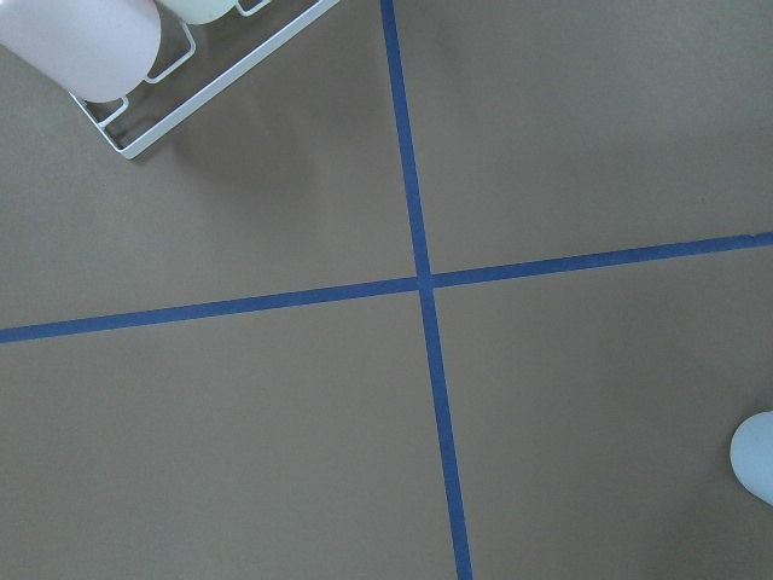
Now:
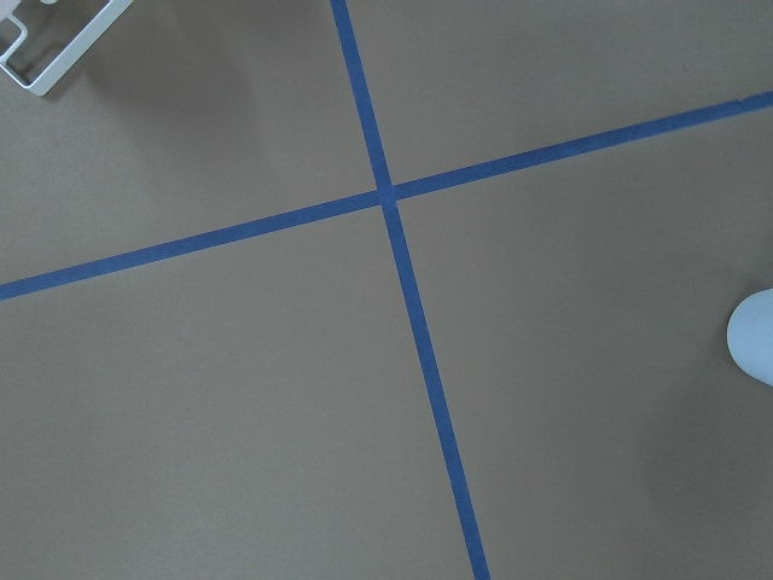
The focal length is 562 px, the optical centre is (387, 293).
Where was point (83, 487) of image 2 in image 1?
[104, 523]
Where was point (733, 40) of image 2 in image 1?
[748, 182]
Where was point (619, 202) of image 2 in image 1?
[636, 314]
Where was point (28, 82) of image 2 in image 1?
[121, 147]
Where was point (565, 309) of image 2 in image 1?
[580, 407]
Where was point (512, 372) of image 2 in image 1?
[525, 461]
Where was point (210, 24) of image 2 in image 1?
[287, 117]
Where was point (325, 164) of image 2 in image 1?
[372, 249]
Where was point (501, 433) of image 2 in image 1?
[509, 519]
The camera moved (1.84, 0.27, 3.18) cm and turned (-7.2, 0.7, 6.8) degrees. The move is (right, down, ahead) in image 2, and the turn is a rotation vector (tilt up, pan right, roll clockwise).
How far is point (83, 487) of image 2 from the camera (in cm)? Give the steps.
Same point in image 1: (104, 523)
Lens distortion: small
With the camera's turn undone = (104, 523) rotated by (7.2, -0.7, -6.8) degrees = (132, 476)
Parallax in x = 132 − 83 = 49 px
Pixels from centre = 132 − 387 = -255 px
Depth = (focal length × move right − pixels from centre × move ahead) ÷ parallax = (562 × 1.84 − (-255) × 3.18) ÷ 49 = (1034.08 − (-810.9)) ÷ 49 = 1844.98 ÷ 49 = 37.7 cm
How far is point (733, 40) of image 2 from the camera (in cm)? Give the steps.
Same point in image 1: (748, 182)
Lens distortion: small
With the camera's turn undone = (748, 182) rotated by (7.2, -0.7, -6.8) degrees = (732, 64)
Parallax in y = 64 − 40 = 24 px
Pixels from centre = 64 − 293 = -229 px
Depth = (focal length × move down − pixels from centre × move ahead) ÷ parallax = (562 × 0.27 − (-229) × 3.18) ÷ 24 = (151.74 − (-728.22)) ÷ 24 = 879.96 ÷ 24 = 36.7 cm
